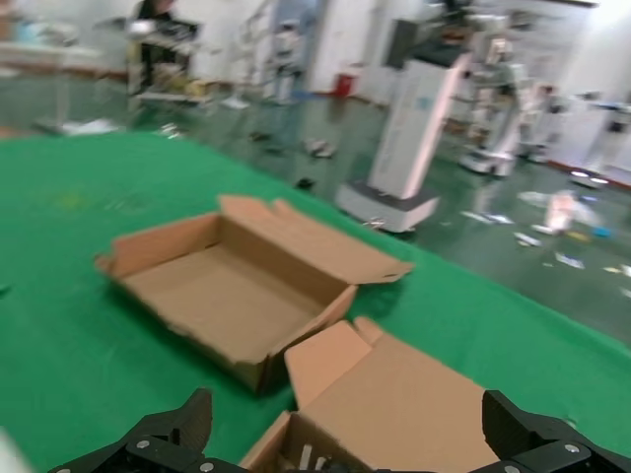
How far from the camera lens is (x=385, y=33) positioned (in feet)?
19.923

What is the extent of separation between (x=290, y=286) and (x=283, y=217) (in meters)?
0.224

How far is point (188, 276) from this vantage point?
52.1 centimetres

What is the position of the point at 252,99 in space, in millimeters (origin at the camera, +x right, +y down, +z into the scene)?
(-978, -2114, 5823)

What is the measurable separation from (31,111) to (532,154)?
258.08 inches

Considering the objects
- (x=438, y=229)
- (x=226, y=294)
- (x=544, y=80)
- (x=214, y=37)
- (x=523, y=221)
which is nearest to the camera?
(x=226, y=294)

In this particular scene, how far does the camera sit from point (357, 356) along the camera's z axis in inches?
16.93

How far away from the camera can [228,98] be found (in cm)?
565.3

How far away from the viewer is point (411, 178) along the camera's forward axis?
8.445ft

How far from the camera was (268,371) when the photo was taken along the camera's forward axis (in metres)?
0.371

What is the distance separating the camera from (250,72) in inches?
222.43

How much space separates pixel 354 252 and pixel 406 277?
99mm

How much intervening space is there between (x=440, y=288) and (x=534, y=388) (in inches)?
8.32

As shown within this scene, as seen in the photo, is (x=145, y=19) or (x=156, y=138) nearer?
(x=156, y=138)

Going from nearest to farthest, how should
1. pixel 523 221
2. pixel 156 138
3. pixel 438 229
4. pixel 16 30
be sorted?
pixel 156 138, pixel 16 30, pixel 438 229, pixel 523 221

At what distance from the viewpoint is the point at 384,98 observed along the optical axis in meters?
6.399

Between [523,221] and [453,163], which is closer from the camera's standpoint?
[523,221]

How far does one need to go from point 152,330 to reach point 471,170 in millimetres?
5397

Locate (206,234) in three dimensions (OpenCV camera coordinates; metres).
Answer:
(-0.168, -0.007, 0.585)

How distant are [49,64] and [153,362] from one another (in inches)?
211.91

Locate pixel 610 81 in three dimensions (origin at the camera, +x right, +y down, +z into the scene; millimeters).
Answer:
(4187, -2253, 5455)

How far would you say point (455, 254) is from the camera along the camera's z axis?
2770mm

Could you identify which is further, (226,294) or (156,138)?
(156,138)
